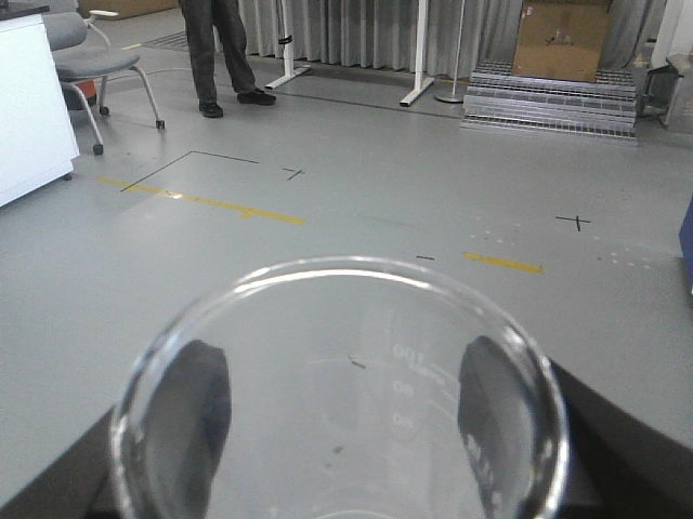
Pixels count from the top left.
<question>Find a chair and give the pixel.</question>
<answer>(97, 65)</answer>
